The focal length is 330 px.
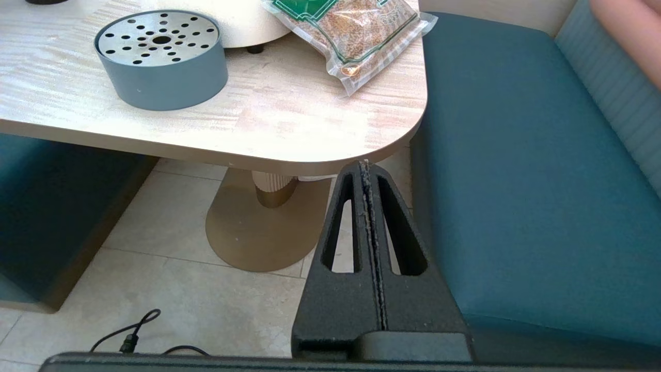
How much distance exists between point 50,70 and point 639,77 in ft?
3.544

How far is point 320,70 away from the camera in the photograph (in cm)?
39.1

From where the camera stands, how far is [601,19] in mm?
840

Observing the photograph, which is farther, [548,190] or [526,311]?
[548,190]

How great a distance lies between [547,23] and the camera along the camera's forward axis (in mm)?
1041

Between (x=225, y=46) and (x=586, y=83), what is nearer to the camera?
(x=225, y=46)

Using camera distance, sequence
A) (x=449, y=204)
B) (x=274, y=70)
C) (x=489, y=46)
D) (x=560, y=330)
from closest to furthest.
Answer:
(x=274, y=70) → (x=560, y=330) → (x=449, y=204) → (x=489, y=46)

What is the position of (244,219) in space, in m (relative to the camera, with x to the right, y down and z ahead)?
(-0.268, 0.100, 1.011)

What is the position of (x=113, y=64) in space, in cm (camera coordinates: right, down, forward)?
(-19.9, -11.1, 29.9)

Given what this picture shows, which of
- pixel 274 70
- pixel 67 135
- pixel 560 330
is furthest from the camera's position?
pixel 560 330

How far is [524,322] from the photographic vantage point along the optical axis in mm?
485

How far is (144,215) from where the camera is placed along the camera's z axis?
104.2 centimetres

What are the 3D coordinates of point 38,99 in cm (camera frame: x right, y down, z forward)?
(-29.7, -8.8, 33.2)

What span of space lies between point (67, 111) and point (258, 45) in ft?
0.698

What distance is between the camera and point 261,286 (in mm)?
902

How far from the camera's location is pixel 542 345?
0.536 metres

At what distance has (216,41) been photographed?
33.0cm

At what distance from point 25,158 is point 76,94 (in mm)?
506

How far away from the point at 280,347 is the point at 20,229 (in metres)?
0.620

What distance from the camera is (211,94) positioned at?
349mm

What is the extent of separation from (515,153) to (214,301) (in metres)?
0.810

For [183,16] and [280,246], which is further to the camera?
[280,246]

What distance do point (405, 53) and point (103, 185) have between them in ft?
2.934
